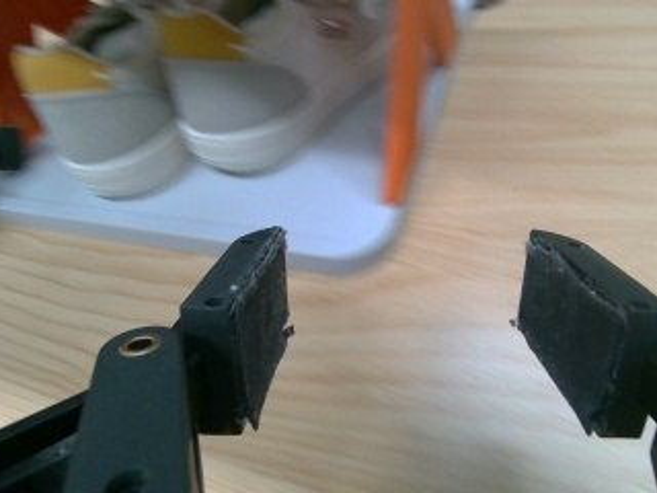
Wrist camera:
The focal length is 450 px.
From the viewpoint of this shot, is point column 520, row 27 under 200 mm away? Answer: no
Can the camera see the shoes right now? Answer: yes
